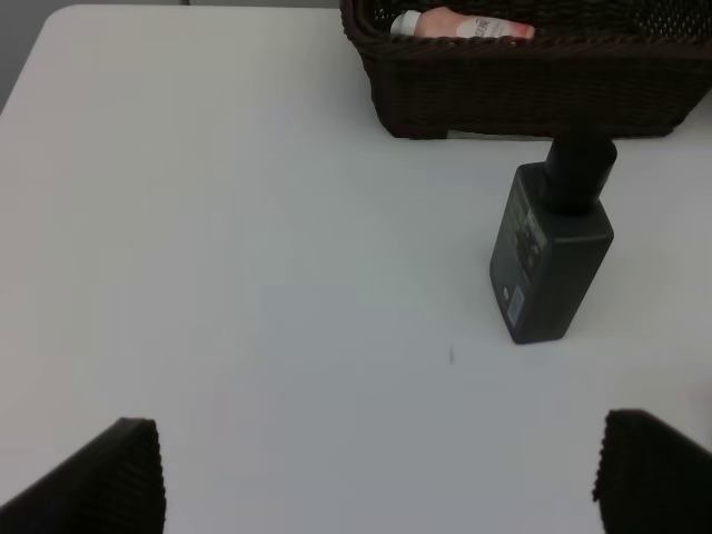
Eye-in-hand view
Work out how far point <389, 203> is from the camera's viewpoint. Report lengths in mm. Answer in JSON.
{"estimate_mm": 515}

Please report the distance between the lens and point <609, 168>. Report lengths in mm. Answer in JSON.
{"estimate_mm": 341}

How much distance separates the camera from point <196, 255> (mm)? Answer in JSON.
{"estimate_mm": 479}

